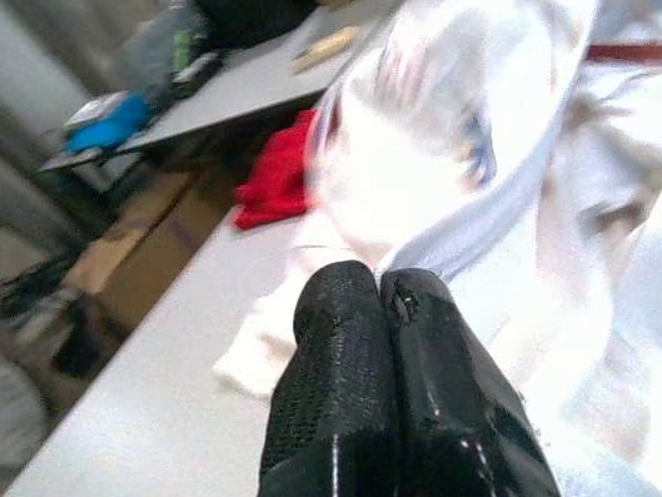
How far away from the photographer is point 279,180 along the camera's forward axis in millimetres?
553

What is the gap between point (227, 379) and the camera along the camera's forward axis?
0.400m

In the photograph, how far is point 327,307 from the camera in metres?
0.078

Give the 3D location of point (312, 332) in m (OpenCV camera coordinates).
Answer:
(-0.003, 0.012, 0.074)

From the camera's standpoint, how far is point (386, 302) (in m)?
0.083

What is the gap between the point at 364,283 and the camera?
0.282 ft

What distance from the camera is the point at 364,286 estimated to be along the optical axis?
0.085m

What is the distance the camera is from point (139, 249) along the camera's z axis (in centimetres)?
107.2

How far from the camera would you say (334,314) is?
0.074m

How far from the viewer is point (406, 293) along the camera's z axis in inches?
3.22
